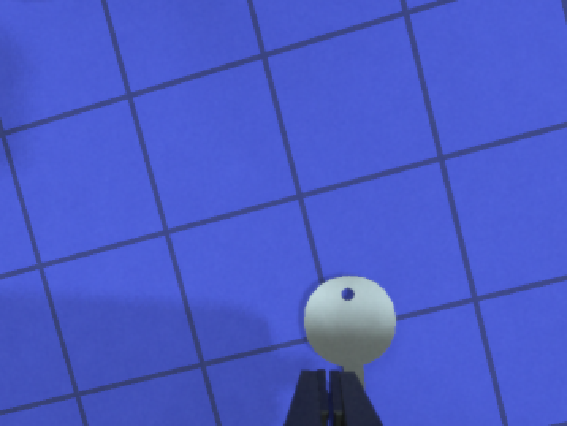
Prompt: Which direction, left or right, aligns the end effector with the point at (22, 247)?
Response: Left.

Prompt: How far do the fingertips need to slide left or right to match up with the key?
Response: 0.9 cm to the right.

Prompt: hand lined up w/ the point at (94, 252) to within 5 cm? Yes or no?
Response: No.

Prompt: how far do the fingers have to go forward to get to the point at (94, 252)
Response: ~4.7 cm.

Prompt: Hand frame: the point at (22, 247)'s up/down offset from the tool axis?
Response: 1.9 cm up.

